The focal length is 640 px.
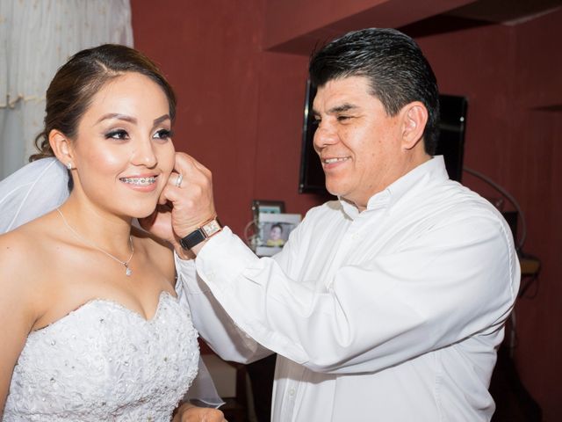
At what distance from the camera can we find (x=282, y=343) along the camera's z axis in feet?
4.91

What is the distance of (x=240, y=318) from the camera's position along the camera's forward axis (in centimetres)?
151

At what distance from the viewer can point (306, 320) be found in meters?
1.48

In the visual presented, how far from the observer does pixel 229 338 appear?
1.89m

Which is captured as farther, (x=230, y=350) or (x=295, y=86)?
(x=295, y=86)

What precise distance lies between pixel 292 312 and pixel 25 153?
2.44m

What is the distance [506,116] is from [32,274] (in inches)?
166

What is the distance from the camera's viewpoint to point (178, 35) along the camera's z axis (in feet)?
12.9

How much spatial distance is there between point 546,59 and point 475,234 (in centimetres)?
357

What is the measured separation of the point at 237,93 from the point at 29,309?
9.32 ft

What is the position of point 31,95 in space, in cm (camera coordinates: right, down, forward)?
(-131, -61, 337)

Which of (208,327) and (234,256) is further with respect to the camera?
(208,327)

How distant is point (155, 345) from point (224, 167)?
99.3 inches

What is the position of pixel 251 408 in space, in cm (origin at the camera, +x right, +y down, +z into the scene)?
(-17, 113, 367)

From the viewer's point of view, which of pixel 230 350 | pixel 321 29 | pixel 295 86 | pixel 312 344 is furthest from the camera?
pixel 295 86

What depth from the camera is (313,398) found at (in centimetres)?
167

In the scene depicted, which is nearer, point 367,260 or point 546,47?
point 367,260

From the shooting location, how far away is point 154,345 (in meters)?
1.65

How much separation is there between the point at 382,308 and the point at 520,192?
12.5 ft

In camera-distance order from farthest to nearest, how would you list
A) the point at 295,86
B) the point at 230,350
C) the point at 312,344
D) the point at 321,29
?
the point at 295,86 > the point at 321,29 > the point at 230,350 > the point at 312,344

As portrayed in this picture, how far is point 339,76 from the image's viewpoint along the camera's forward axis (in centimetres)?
178

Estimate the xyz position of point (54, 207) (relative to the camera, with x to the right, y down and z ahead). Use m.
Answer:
(-0.64, -0.01, 1.81)

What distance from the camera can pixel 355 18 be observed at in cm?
325
